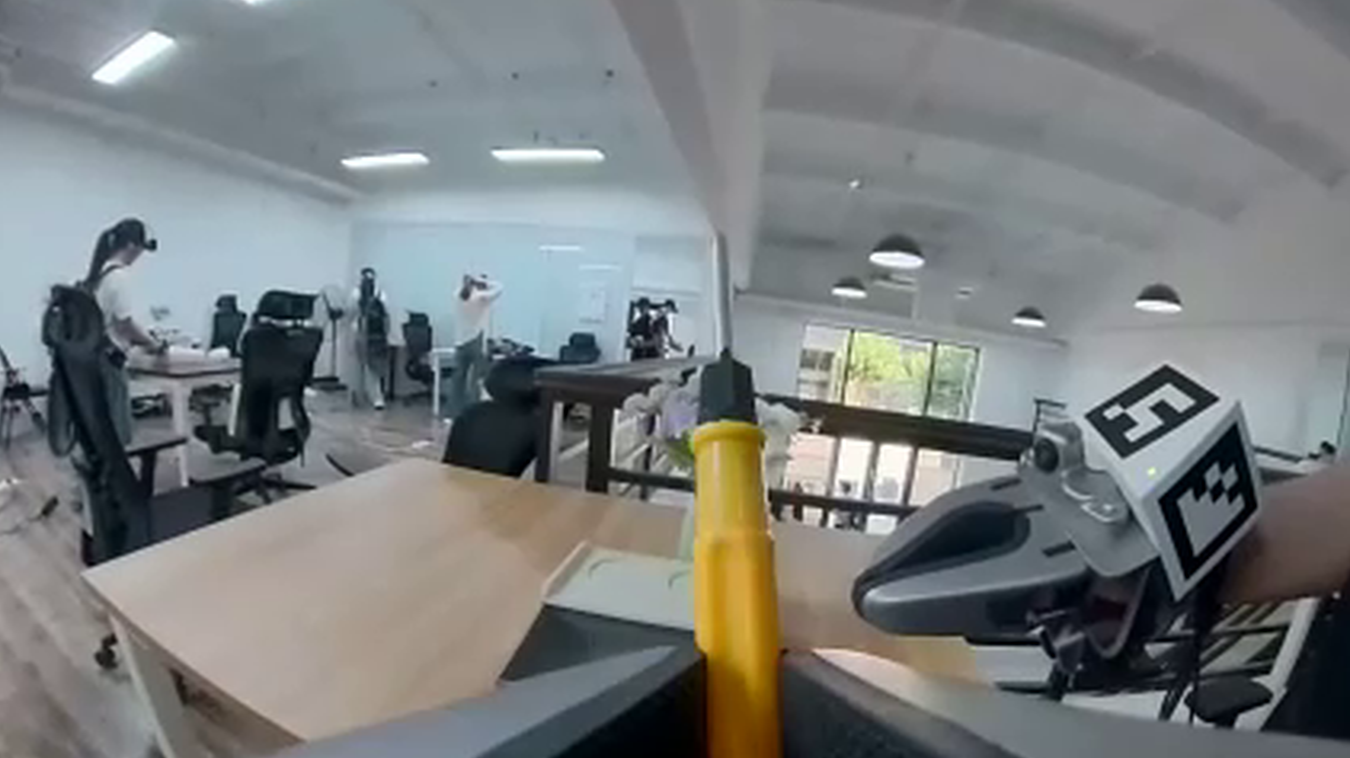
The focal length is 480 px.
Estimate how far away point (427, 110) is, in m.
3.95
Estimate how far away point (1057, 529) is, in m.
0.21
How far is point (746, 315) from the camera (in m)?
5.78
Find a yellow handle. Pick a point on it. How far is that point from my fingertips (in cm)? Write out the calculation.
Where the fingertips would meet: at (775, 641), depth ~ 11.0 cm
Yellow handle: at (737, 622), depth ~ 10.7 cm
Ahead = object depth - fingertip depth = 10.7 - 11.0 = -0.3 cm
Right of the fingertips ~ -0.9 cm
Down from the fingertips ~ -0.6 cm
Straight-line distance = sqrt(ahead**2 + right**2 + down**2) = sqrt((-0.3)**2 + (-0.9)**2 + (-0.6)**2) = 1.1 cm
